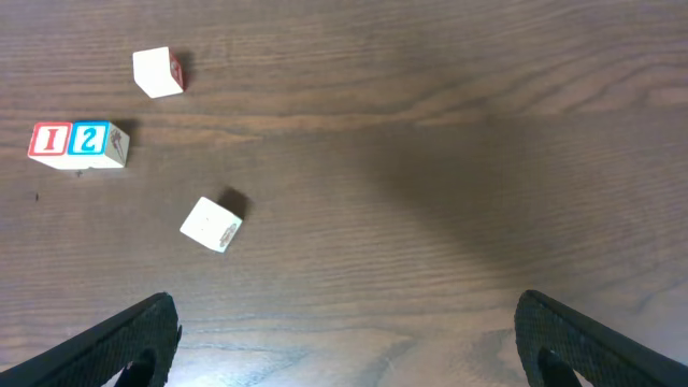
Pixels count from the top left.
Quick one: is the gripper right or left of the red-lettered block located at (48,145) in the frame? Right
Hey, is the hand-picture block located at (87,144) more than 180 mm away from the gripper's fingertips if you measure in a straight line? Yes
